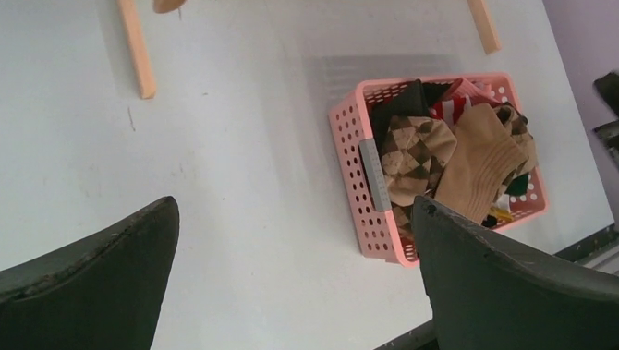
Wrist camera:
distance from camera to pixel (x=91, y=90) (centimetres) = 37.8
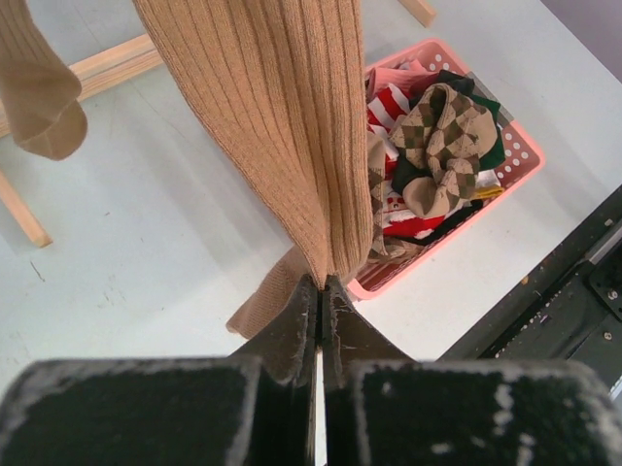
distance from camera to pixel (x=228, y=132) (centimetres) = 12.5
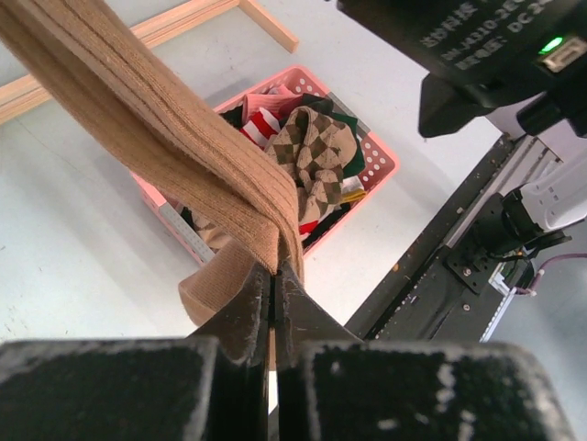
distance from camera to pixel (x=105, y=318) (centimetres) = 42.1
